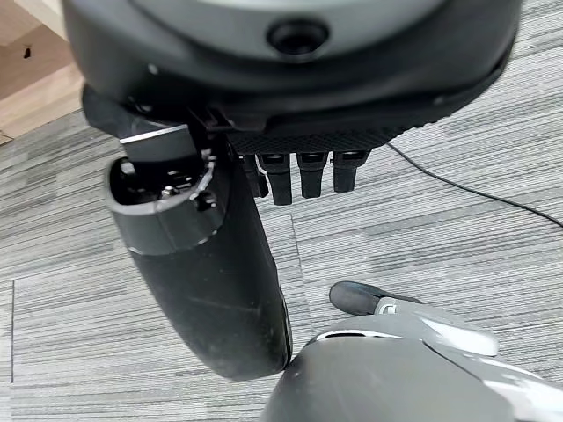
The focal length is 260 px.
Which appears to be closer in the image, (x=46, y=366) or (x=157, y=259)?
(x=157, y=259)

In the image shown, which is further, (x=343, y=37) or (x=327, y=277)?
(x=327, y=277)

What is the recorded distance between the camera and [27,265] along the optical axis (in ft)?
2.85

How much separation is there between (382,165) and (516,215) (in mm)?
268

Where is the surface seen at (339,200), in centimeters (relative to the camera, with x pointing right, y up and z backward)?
(13.3, 4.4, -60.3)

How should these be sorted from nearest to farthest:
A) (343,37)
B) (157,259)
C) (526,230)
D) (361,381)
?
(343,37), (157,259), (361,381), (526,230)

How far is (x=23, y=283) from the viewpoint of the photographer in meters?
0.86

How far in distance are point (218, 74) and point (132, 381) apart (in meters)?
0.85

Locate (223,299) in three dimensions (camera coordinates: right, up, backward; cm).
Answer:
(-1.6, -2.3, -7.5)

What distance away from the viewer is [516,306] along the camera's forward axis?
1.614 feet

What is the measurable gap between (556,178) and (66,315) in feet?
4.04

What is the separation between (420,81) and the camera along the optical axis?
0.05m

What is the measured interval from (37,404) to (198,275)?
111.1 cm

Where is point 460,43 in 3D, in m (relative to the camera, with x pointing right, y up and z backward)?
(0.031, 0.030, -0.045)

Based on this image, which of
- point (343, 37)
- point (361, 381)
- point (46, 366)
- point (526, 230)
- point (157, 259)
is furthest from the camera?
point (46, 366)

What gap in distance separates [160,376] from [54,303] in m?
0.43

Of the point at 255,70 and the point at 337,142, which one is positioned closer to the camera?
the point at 255,70

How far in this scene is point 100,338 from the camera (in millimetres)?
721

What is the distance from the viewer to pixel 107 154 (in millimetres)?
810

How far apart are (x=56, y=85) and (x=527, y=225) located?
1298 millimetres

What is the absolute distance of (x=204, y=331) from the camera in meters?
0.08

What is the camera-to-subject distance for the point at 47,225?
2.824ft

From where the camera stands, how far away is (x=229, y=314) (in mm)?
79
